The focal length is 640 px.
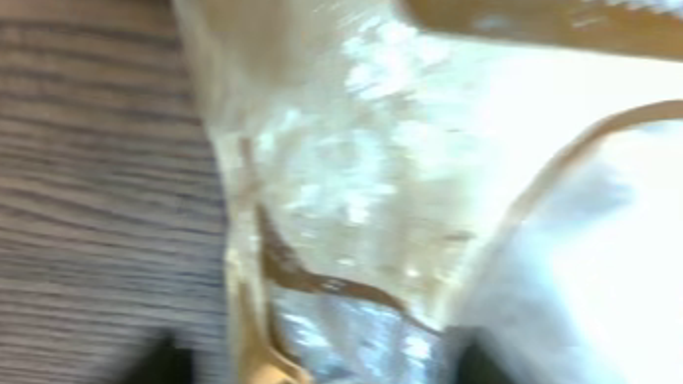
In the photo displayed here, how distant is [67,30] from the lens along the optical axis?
13.0 centimetres

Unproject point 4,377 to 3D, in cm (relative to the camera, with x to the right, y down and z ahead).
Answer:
(-9.3, 5.1, 17.4)

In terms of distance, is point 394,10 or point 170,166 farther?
point 170,166

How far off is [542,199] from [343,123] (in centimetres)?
4.9

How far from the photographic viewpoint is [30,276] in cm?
15.9

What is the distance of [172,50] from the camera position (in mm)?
132

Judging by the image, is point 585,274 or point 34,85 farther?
point 585,274

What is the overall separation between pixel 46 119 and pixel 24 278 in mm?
45

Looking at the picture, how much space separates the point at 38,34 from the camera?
0.130 m

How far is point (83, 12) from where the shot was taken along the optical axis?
0.420 ft

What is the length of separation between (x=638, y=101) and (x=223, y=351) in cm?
11.7

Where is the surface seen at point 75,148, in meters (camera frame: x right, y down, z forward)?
(-0.061, -0.010, 0.142)

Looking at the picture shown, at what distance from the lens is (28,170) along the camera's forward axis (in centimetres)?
14.5

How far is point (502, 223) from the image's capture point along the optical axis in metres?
0.148

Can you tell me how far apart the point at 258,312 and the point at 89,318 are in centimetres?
4.9

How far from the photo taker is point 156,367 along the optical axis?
0.078 m

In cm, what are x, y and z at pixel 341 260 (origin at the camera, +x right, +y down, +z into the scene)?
(0.0, 1.5, 14.5)

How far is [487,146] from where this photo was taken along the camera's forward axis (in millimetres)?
139

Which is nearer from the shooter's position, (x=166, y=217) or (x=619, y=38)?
(x=619, y=38)

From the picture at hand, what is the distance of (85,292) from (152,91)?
0.192ft
